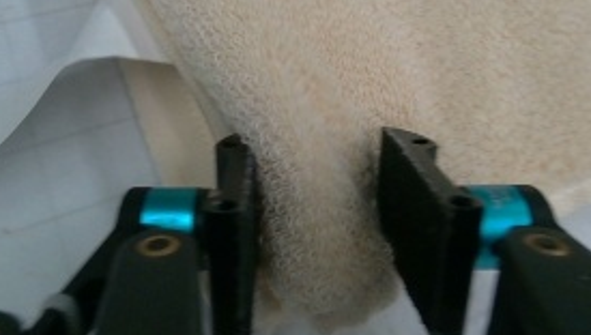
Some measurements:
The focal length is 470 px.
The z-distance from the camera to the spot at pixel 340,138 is 0.103 meters.
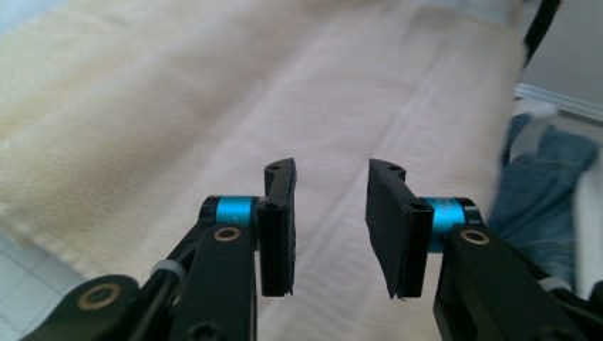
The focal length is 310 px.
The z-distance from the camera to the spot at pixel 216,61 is 0.262 meters.
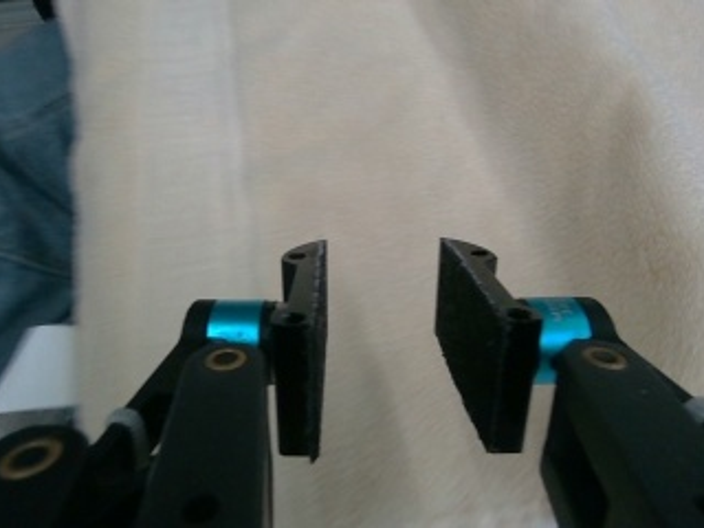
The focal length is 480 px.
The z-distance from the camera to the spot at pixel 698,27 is 0.246 meters.
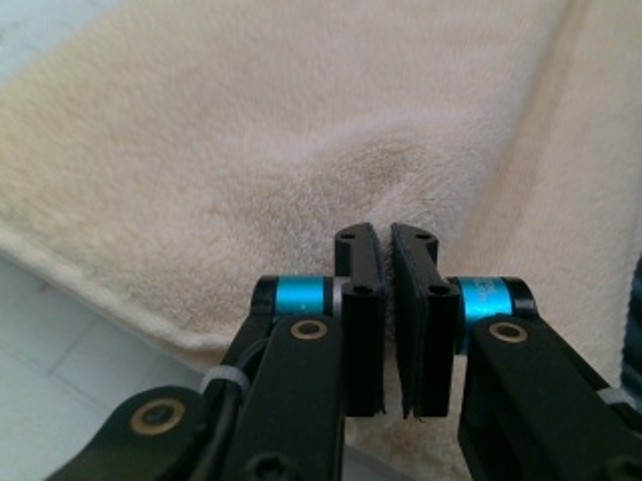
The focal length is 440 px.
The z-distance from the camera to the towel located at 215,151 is 0.147 meters.
